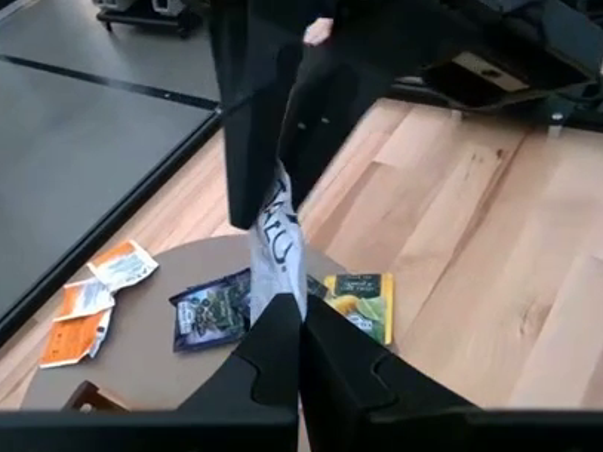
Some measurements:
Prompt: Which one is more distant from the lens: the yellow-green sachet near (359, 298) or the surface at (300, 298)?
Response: The yellow-green sachet near (359, 298) is the more distant one.

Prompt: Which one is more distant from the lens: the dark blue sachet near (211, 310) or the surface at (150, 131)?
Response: The surface at (150, 131) is the more distant one.

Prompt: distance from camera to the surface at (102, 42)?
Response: Somewhere near 323.7 cm.

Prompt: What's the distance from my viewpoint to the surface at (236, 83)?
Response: 13.9 cm from the camera.

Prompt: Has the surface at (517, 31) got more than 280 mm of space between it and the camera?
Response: no

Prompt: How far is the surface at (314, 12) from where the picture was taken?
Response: It's about 13.4 cm away.

